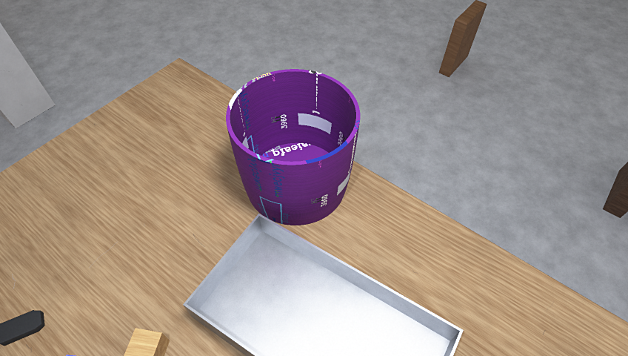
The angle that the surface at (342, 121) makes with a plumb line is 1 deg.
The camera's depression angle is 54 deg.
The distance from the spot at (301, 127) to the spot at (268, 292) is 0.207 metres.
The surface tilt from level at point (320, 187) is 89 deg.
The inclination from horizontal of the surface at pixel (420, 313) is 89 deg.
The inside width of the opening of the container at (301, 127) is 0.126 metres.
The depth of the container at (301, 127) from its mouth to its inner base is 0.112 metres.
